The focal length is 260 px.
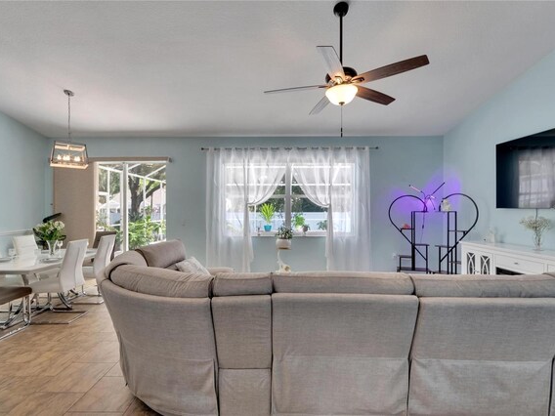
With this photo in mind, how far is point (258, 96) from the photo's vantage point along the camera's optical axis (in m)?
3.63

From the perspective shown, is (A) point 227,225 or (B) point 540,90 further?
(A) point 227,225

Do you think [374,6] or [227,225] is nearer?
[374,6]

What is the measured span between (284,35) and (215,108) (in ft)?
5.55

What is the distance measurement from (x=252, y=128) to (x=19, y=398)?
4.07 m

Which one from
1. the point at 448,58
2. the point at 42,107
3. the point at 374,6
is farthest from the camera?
the point at 42,107

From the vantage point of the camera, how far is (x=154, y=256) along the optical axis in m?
2.39

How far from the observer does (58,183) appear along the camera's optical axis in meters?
4.95

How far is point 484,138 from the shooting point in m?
3.86

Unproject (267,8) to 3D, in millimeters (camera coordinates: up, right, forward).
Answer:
(1761, -90, 2333)

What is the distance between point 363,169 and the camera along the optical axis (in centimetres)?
474

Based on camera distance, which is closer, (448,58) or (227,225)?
(448,58)

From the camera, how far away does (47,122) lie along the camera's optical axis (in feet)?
14.7

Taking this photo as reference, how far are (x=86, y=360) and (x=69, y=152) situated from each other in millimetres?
2549

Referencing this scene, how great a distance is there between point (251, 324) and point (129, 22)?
2882mm

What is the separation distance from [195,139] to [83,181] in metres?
2.26

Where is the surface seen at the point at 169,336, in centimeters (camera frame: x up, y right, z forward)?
(-73, -61, 149)

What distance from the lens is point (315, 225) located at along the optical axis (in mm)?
4915

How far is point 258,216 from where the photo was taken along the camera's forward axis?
4.92 m

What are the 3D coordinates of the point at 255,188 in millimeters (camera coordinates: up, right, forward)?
(345, -398, 4786)

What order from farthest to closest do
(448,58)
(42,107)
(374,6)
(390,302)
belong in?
(42,107), (448,58), (374,6), (390,302)

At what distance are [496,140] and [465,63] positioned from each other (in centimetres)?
128

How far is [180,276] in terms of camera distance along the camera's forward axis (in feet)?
5.24
